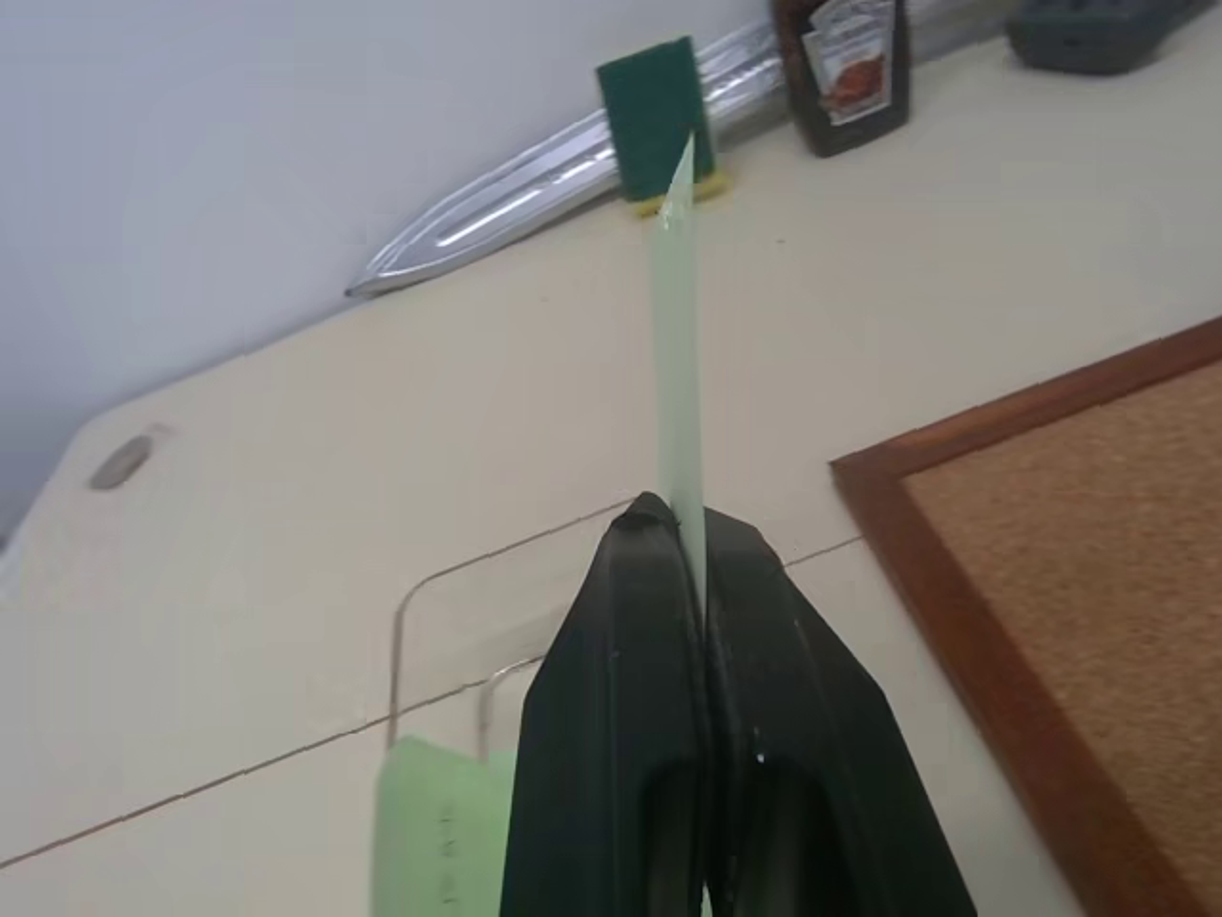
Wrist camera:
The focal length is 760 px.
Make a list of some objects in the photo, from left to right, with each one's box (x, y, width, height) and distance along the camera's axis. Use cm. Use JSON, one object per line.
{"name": "green sponge", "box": [598, 38, 128, 178], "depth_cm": 48.2}
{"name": "brown sauce bottle", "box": [771, 0, 140, 157], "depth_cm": 44.9}
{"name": "cork board", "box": [832, 319, 390, 598], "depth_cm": 22.3}

